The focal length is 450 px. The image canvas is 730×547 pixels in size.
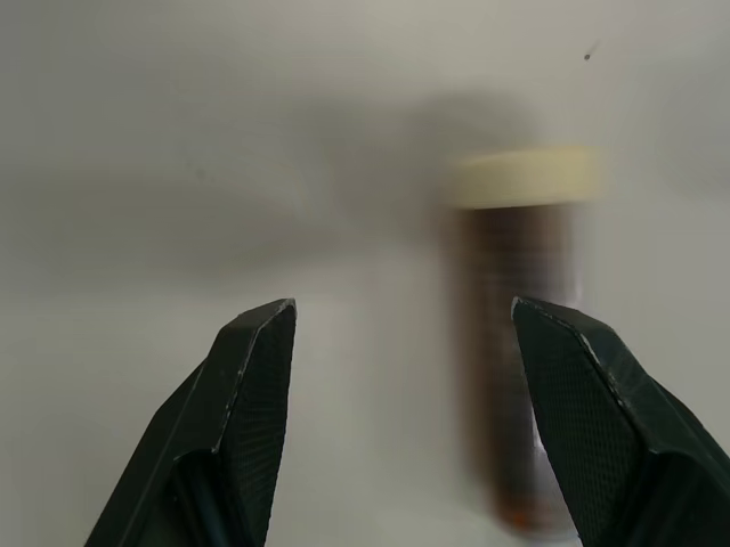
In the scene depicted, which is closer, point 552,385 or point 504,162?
point 552,385

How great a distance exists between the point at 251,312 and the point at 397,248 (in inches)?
2.50

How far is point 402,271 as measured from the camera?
141 millimetres

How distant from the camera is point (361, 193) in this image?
0.14m

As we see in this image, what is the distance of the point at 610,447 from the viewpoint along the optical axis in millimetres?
65

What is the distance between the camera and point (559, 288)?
135 mm

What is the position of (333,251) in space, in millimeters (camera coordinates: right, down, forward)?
(-10, -7, 140)

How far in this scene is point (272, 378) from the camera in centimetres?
8.1

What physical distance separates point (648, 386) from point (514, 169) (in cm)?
7.3

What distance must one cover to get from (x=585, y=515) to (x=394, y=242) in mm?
89

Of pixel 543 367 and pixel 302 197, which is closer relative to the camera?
pixel 543 367

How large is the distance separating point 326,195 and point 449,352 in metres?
0.06

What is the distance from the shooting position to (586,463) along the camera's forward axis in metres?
0.07

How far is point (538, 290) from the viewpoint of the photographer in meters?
0.13

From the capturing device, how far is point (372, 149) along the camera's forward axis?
0.14 meters

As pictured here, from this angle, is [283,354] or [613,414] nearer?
[613,414]

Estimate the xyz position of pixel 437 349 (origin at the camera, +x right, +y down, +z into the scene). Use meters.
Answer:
(0.023, 0.024, 0.143)

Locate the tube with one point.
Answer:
[493, 342]
